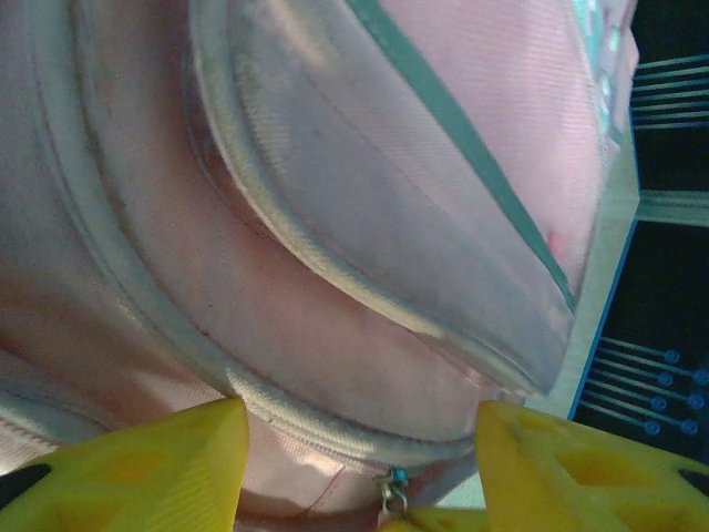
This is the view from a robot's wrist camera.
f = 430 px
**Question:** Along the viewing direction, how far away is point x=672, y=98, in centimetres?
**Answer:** 56.7

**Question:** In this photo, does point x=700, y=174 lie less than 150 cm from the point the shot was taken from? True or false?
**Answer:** True.

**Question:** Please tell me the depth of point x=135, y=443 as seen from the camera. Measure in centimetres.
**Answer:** 7.1

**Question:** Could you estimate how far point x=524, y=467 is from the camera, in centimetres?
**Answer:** 6.7

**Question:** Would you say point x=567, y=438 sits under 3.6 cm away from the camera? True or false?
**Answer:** False.

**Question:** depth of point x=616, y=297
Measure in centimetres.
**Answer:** 71.3

